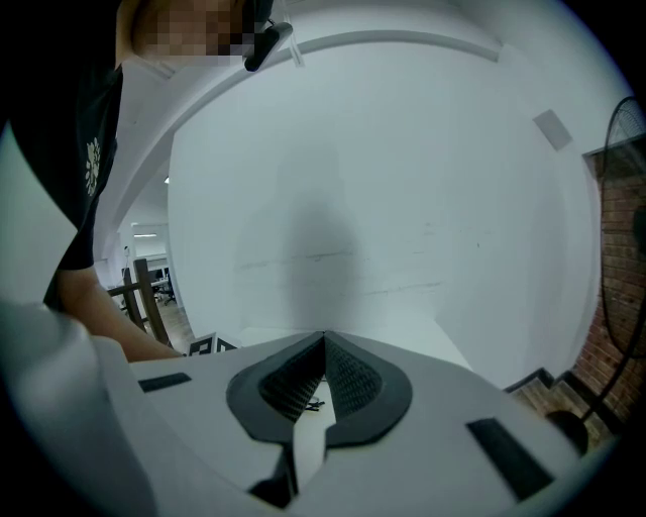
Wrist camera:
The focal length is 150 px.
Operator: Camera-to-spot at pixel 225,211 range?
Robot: 23.9 inches
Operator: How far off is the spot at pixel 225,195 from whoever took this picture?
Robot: 23.5 inches
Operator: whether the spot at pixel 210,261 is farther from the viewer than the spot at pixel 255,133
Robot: yes
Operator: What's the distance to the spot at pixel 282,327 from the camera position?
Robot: 24.2 inches
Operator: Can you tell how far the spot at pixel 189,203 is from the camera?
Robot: 26.1 inches
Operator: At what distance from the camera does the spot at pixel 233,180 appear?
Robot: 22.8 inches
